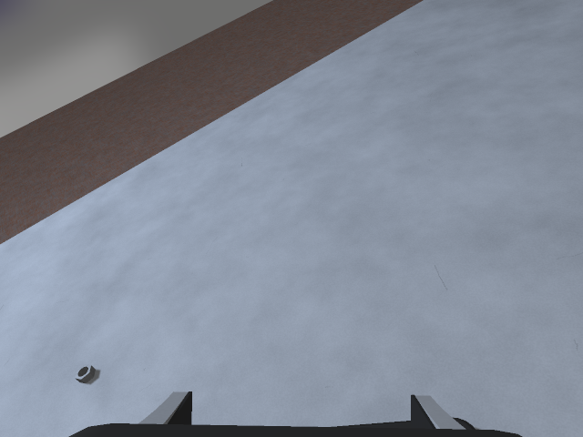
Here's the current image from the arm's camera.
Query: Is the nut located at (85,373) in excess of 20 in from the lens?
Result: No.
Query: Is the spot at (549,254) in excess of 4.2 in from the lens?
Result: Yes.
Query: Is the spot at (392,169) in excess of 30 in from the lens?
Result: No.
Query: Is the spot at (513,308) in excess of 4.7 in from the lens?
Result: Yes.
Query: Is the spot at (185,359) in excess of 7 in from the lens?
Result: Yes.
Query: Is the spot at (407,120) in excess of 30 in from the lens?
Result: No.
